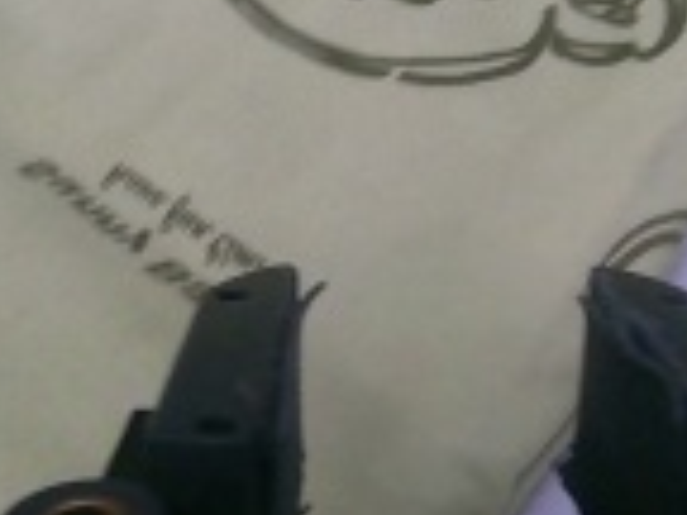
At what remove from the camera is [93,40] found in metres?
0.188

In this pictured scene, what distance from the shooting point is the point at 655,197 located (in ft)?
0.492

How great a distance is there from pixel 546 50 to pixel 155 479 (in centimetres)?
12.0

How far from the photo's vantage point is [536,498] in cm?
12.8

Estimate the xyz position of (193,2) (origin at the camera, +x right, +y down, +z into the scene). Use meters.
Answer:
(-0.027, -0.046, 0.192)

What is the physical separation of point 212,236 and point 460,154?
39 mm

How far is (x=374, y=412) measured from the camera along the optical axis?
13.4 centimetres

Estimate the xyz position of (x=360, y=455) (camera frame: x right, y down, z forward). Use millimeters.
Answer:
(2, 25, 131)

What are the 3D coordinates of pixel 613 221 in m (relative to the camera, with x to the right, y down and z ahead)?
(0.038, -0.005, 0.148)

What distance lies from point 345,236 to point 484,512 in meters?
0.046

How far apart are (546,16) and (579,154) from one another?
3.3 cm

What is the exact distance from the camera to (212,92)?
17.6cm

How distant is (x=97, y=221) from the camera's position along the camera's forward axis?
0.160m

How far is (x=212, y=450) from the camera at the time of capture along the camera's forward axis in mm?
73

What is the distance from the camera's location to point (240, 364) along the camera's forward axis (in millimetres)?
85

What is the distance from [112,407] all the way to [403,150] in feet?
0.194

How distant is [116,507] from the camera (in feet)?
0.234
